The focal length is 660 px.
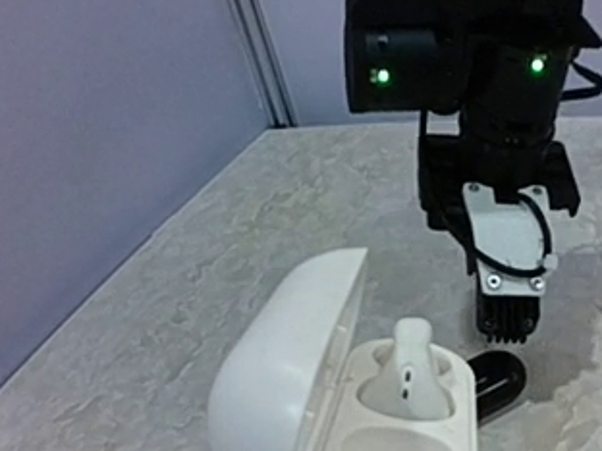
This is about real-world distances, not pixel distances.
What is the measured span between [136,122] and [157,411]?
381 millimetres

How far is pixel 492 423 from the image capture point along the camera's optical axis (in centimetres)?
37.8

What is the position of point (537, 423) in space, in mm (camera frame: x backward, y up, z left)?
(-367, -120, -142)

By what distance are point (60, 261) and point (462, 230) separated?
17.71 inches

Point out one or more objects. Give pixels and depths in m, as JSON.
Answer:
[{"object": "white charging case", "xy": [342, 450], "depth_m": 0.087}]

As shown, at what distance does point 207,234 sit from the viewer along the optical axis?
0.71 m

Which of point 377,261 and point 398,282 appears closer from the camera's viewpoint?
point 398,282

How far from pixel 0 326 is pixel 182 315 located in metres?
0.19

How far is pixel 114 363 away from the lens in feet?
1.82

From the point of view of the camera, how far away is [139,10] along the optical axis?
745mm

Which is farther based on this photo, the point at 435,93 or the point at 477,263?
the point at 477,263

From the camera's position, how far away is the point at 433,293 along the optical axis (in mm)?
505

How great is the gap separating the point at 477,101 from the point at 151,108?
508 millimetres

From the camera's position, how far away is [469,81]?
1.118 ft

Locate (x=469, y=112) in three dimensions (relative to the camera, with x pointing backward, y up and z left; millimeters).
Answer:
(-359, 64, -95)

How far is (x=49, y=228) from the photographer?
65.0 centimetres

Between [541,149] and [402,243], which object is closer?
[541,149]

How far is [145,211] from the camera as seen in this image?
766 millimetres
